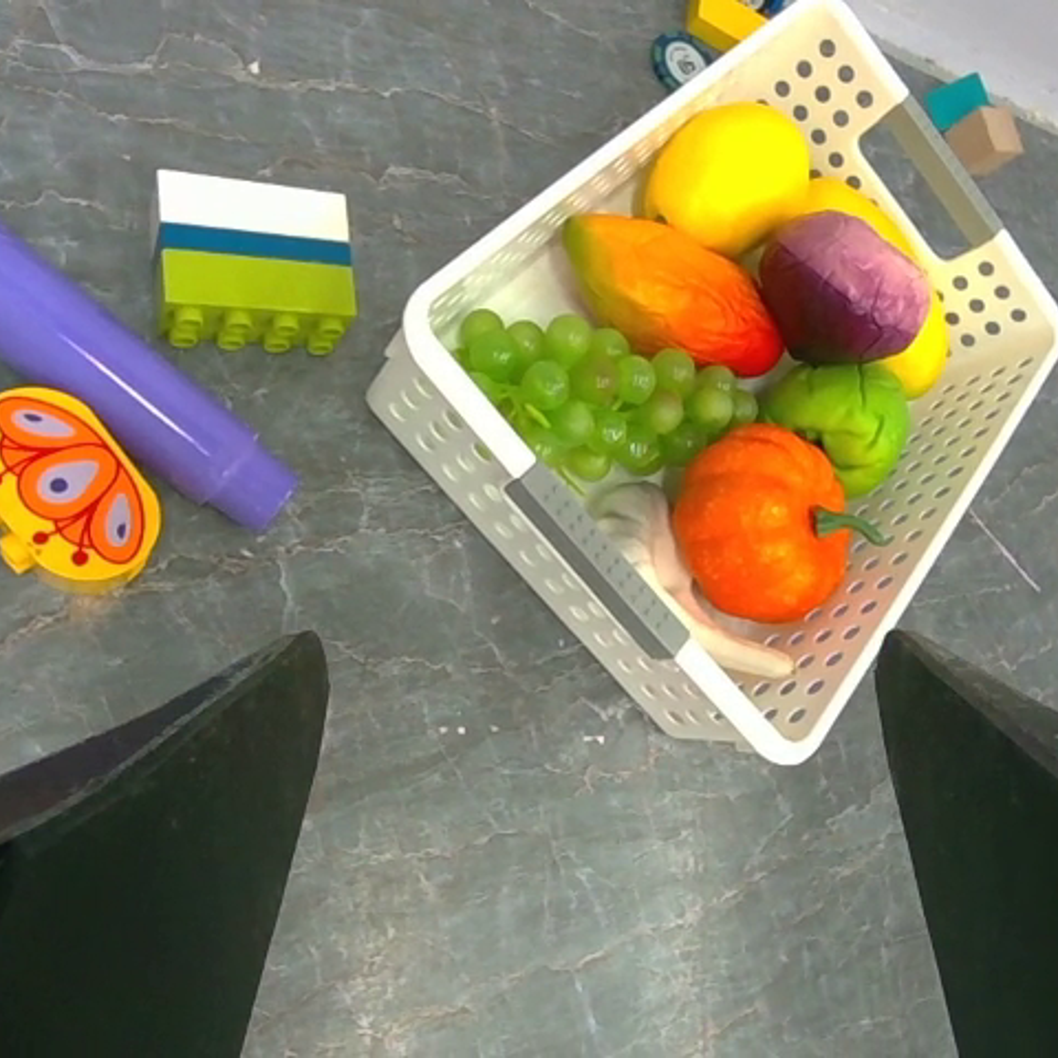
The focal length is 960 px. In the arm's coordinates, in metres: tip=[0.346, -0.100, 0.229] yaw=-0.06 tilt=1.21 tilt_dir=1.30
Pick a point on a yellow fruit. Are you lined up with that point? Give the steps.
Yellow fruit: at (730, 170)
Going straight down, the gripper lands at: (297, 735)
Error right in the image ≈ 0.150 m
Error up in the image ≈ 0.241 m
Image right, in the arm's axes = (cos(yaw), sin(yaw)) = (cos(-0.06), sin(-0.06)) = (0.998, -0.060)
Image up, in the arm's axes = (-sin(yaw), cos(yaw)) = (0.060, 0.998)
Move = error right * image right + error up * image up = 0.150 * (0.998, -0.060) + 0.241 * (0.060, 0.998) = (0.164, 0.232) m
New position = tip + move = (0.346, -0.100) + (0.164, 0.232) = (0.510, 0.132) m
Length of the move = sqrt(0.164^2 + 0.232^2) = 0.284 m
Lined up (within 0.02 m)? 0.284 >= 0.02, so no
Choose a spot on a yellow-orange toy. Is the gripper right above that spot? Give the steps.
Yellow-orange toy: at (62, 494)
Going straight down, the gripper lands at: (297, 735)
Error right in the image ≈ -0.081 m
Error up in the image ≈ 0.065 m
Image right, in the arm's axes = (cos(yaw), sin(yaw)) = (cos(-0.06), sin(-0.06)) = (0.998, -0.060)
Image up, in the arm's axes = (-sin(yaw), cos(yaw)) = (0.060, 0.998)
Move = error right * image right + error up * image up = -0.081 * (0.998, -0.060) + 0.065 * (0.060, 0.998) = (-0.077, 0.070) m
New position = tip + move = (0.346, -0.100) + (-0.077, 0.070) = (0.269, -0.030) m
Length of the move = sqrt((-0.077)^2 + 0.070^2) = 0.104 m
Lined up (within 0.02 m)? 0.104 >= 0.02, so no
